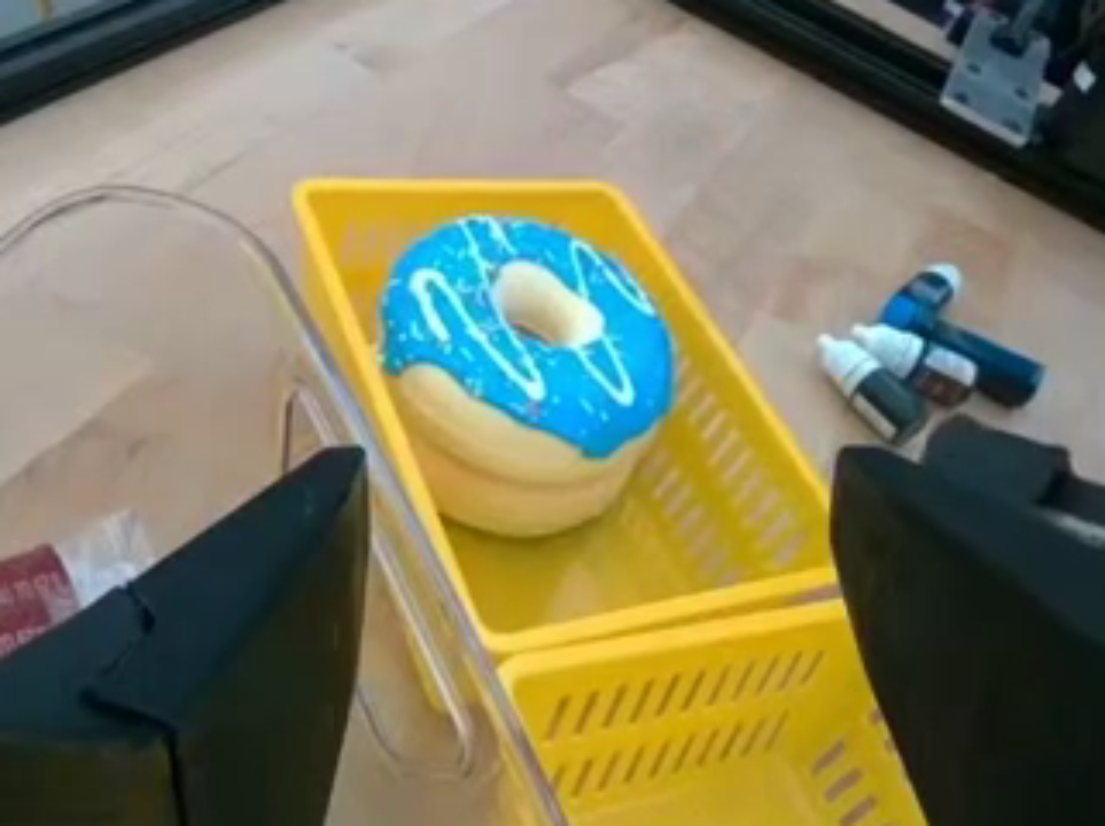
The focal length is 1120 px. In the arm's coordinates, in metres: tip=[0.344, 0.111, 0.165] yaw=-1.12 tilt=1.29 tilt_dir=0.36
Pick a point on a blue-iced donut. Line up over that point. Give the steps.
Blue-iced donut: at (528, 359)
Spot straight below the gripper: below the image
Gap right in the image ≈ 0.029 m
Gap up in the image ≈ 0.140 m
Image right, in the arm's axes = (cos(yaw), sin(yaw)) = (cos(-1.12), sin(-1.12)) = (0.436, -0.900)
Image up, in the arm's axes = (-sin(yaw), cos(yaw)) = (0.900, 0.436)
Move = gap right × image right + gap up × image up = 0.029 × (0.436, -0.900) + 0.140 × (0.900, 0.436) = (0.139, 0.035) m
Goal = tip + move = (0.344, 0.111) + (0.139, 0.035) = (0.483, 0.146) m
Length of the move = √(0.139² + 0.035²) = 0.143 m
Lined up to begin with (within 0.02 m)? 0.143 ≥ 0.02, so no
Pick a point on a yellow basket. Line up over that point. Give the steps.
Yellow basket: at (710, 542)
Spot straight below the gripper: below the image
Gap right in the image ≈ 0.097 m
Gap up in the image ≈ 0.132 m
Image right, in the arm's axes = (cos(yaw), sin(yaw)) = (cos(-1.12), sin(-1.12)) = (0.436, -0.900)
Image up, in the arm's axes = (-sin(yaw), cos(yaw)) = (0.900, 0.436)
Move = gap right × image right + gap up × image up = 0.097 × (0.436, -0.900) + 0.132 × (0.900, 0.436) = (0.161, -0.030) m
Goal = tip + move = (0.344, 0.111) + (0.161, -0.030) = (0.505, 0.081) m
Length of the move = √(0.161² + (-0.030)²) = 0.164 m
Lined up to begin with (within 0.02 m)? 0.164 ≥ 0.02, so no
